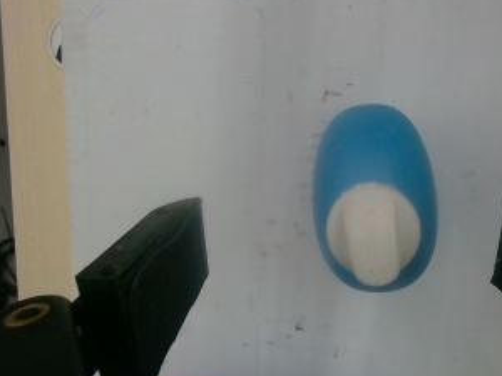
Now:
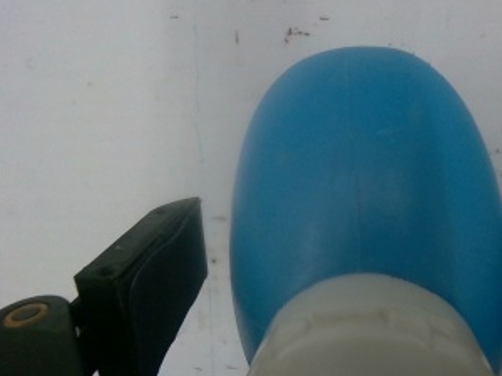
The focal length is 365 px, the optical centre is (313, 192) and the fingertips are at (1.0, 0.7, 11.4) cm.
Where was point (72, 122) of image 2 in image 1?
[171, 152]
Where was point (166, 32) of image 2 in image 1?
[243, 92]
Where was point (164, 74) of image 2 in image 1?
[240, 119]
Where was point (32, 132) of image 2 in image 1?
[142, 159]
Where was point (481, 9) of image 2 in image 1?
[454, 79]
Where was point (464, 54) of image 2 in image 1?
[444, 108]
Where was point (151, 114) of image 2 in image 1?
[228, 147]
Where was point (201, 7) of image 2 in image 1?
[268, 76]
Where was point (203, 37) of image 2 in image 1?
[268, 95]
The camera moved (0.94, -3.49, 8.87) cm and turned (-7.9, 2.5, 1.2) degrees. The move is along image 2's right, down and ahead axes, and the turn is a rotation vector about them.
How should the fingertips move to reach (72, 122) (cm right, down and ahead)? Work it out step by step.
In image 1: (171, 152)
Lens distortion: small
Without the rotation = (171, 152) rotated by (7.9, -2.5, -1.2) degrees = (147, 102)
Disparity in x = 147 - 72 = 75 px
Pixels from centre = 147 - 313 = -166 px
Depth = (focal length × move right - pixels from centre × move ahead) / disparity = (365 × 0.94 - (-166) × 8.87) / 75 = (343.1 - (-1472.42)) / 75 = 1815.52 / 75 = 24.2 cm
Right of the camera ≈ -16.2 cm
Down from the camera ≈ -4.7 cm
Offset = (right, down, depth) - fingertips = (-16.2, -4.7, 24.2) - (1.0, 0.7, 11.4) = (-17.2, -5.4, 12.8) cm
Would closing now pinch that exact spot? no
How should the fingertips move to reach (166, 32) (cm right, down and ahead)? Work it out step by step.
In image 1: (243, 92)
Lens distortion: small
Without the rotation = (243, 92) rotated by (7.9, -2.5, -1.2) degrees = (220, 36)
Disparity in x = 220 - 166 = 54 px
Pixels from centre = 220 - 313 = -93 px
Depth = (focal length × move right - pixels from centre × move ahead) / disparity = (365 × 0.94 - (-93) × 8.87) / 54 = (343.1 - (-824.91)) / 54 = 1168.01 / 54 = 21.6 cm
Right of the camera = (x - centre x) × depth / focal length = (166 - 313) × 21.6 / 365 = -8.7 cm
Down from the camera = (y - centre y) × depth / focal length = (32 - 192) × 21.6 / 365 = -9.5 cm
Offset = (right, down, depth) - fingertips = (-8.7, -9.5, 21.6) - (1.0, 0.7, 11.4) = (-9.7, -10.2, 10.2) cm
Would closing now pinch that exact spot? no
